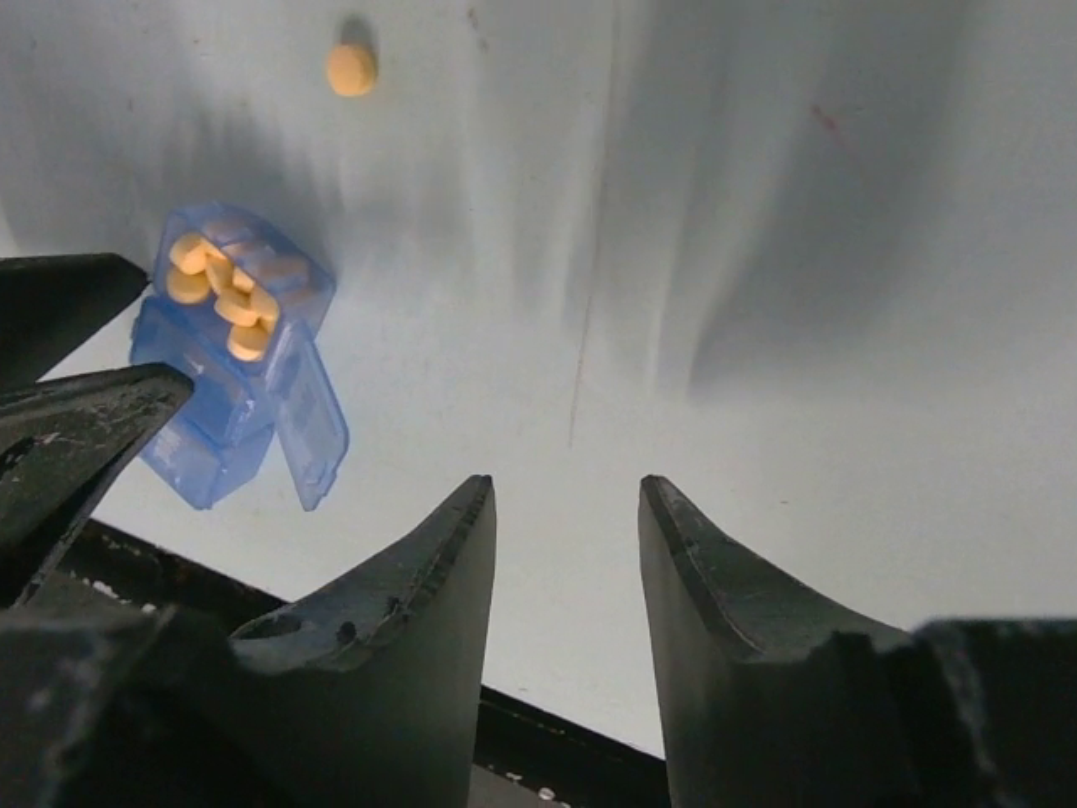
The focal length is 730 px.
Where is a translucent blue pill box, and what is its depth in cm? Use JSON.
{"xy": [263, 394], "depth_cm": 18.7}
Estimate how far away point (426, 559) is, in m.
0.098
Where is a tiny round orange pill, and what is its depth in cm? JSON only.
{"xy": [189, 290], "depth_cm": 18.0}
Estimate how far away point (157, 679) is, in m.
0.033
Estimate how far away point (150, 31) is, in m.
0.178
